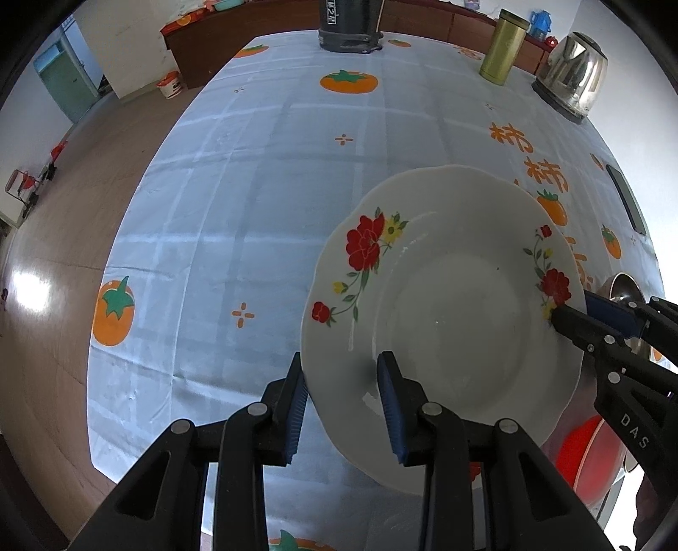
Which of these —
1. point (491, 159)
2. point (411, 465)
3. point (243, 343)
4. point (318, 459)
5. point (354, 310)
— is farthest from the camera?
point (491, 159)

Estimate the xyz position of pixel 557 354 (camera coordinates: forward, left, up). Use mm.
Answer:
(122, -140, -40)

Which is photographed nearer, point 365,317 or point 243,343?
point 365,317

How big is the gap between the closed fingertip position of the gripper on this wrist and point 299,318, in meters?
0.085

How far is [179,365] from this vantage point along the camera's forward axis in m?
0.196

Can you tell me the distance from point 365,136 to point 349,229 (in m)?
0.217

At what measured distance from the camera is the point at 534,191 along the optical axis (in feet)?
0.810

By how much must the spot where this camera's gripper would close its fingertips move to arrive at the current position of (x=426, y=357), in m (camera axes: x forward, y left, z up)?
(0.005, -0.047, -0.001)

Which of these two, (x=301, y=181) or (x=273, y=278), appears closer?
(x=273, y=278)

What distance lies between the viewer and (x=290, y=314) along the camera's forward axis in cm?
20.8

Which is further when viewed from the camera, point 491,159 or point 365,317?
point 491,159

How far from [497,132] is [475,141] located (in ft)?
0.208

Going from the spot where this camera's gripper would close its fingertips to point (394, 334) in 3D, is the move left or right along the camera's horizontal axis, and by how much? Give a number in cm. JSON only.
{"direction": "right", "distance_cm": 2.8}

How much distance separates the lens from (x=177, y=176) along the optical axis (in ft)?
0.852

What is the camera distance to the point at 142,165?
4.580 feet

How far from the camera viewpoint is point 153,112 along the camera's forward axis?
163.9 centimetres

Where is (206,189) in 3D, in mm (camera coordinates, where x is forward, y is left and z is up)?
(250, 153, 116)

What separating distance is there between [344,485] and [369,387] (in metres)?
0.119

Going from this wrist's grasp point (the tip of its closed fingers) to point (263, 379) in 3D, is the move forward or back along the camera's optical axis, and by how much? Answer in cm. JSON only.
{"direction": "forward", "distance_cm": 6.3}

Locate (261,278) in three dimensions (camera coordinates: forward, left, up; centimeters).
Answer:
(21.7, 6.9, 1.1)

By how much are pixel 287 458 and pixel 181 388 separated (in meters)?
0.181

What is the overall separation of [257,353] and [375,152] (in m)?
0.237

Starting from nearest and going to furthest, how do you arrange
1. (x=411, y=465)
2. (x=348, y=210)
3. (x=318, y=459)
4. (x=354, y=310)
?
(x=411, y=465)
(x=354, y=310)
(x=318, y=459)
(x=348, y=210)

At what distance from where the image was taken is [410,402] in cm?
8.2

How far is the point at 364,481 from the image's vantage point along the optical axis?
169 millimetres

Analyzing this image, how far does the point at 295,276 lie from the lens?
0.218 m

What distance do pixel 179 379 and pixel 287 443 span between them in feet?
0.601
